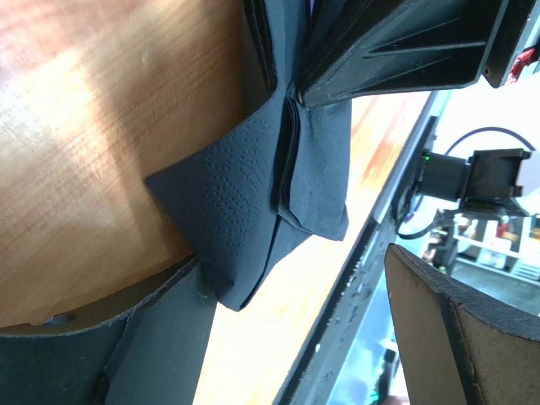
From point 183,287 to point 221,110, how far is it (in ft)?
0.213

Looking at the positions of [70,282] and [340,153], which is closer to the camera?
[70,282]

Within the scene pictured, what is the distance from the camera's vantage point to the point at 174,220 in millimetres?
125

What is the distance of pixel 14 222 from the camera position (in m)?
0.087

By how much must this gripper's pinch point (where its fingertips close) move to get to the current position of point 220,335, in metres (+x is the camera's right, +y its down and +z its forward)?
(-0.036, 0.043, 0.028)

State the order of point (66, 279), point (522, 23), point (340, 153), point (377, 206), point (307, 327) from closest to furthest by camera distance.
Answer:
point (66, 279), point (522, 23), point (340, 153), point (307, 327), point (377, 206)

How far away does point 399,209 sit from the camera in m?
0.454

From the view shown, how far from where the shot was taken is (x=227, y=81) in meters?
0.134

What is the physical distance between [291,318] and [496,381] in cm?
20.3

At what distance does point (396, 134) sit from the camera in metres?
0.381

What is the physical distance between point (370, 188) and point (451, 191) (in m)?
0.193

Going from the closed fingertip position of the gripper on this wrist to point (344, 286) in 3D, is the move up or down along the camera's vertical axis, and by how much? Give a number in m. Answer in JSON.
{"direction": "down", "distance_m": 0.063}

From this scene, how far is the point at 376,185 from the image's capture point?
36.4cm

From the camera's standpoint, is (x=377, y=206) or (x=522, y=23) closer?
(x=522, y=23)

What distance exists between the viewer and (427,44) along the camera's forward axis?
144mm

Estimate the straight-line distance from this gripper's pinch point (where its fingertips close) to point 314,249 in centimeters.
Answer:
11.0

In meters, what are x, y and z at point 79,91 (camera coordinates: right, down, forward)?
(-0.045, -0.026, 0.091)

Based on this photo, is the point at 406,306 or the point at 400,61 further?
the point at 400,61

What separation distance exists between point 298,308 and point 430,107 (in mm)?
399

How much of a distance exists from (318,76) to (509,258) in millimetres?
4927

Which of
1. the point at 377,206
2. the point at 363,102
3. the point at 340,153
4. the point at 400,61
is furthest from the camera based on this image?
the point at 377,206

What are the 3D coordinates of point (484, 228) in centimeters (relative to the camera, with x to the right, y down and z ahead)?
(269.7, 32.2, 434.0)

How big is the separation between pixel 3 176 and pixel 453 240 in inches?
186.51

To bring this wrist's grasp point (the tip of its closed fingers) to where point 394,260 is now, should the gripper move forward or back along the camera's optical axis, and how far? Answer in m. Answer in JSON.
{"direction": "back", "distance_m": 0.020}

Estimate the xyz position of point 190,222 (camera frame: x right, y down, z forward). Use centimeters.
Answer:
(-2.6, 0.7, 12.7)

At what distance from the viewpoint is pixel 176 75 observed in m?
0.114

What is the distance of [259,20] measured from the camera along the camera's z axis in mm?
131
